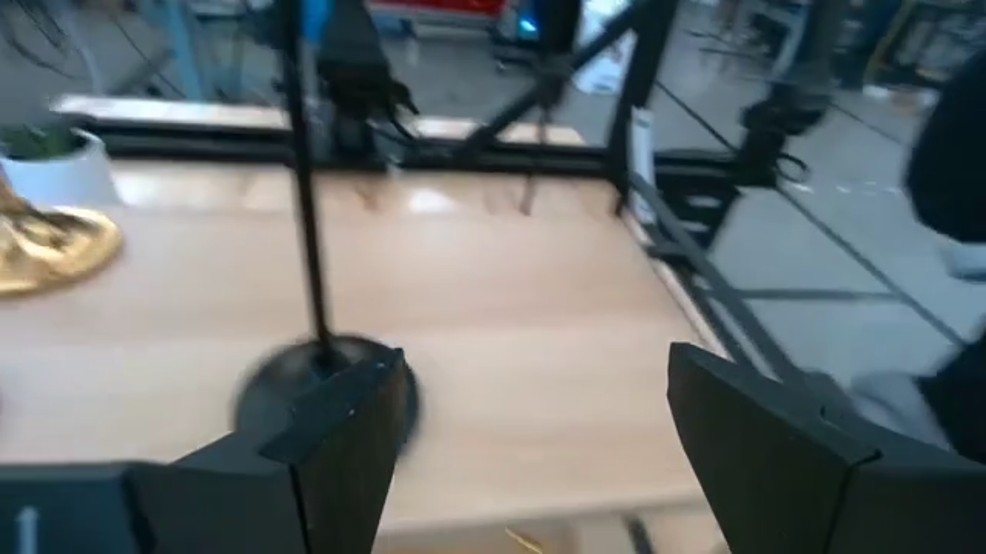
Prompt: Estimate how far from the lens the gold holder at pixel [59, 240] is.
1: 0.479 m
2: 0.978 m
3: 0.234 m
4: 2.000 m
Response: 3

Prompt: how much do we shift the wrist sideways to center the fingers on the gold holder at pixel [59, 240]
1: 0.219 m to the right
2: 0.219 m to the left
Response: 2

